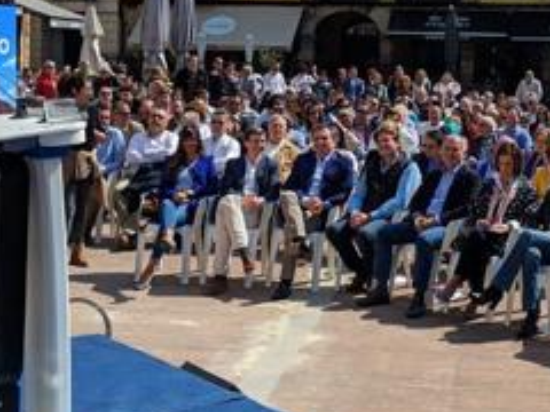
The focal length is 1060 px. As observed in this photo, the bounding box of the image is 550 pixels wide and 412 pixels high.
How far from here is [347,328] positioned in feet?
25.5

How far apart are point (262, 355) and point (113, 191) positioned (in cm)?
478

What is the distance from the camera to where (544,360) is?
694 cm

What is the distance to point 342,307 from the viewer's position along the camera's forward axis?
8444 millimetres

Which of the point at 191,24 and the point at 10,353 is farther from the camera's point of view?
the point at 191,24

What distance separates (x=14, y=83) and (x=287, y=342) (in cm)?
794

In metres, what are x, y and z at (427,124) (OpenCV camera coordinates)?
(2.06, -1.10, 14.21)

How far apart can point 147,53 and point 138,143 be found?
888 centimetres

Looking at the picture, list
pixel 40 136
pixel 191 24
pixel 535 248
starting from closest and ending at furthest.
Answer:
pixel 40 136 < pixel 535 248 < pixel 191 24

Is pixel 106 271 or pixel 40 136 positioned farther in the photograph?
pixel 106 271

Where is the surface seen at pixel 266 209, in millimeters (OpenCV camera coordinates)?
(-66, 26, 9331)

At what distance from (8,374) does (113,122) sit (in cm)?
895

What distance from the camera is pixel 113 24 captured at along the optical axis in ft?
128

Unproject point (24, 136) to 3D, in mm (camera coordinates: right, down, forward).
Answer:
(-700, -199, 3039)

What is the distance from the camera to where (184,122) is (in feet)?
33.6

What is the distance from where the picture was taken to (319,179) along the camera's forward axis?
9.38 meters

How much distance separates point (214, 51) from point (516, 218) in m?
30.9

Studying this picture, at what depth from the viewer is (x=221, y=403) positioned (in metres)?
4.38

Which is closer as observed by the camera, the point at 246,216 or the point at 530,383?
the point at 530,383

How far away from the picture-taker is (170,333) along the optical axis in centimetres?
762

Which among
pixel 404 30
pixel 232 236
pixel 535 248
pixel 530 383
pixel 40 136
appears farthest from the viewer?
pixel 404 30

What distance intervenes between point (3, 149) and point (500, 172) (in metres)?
5.76

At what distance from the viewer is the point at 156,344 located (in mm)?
7292
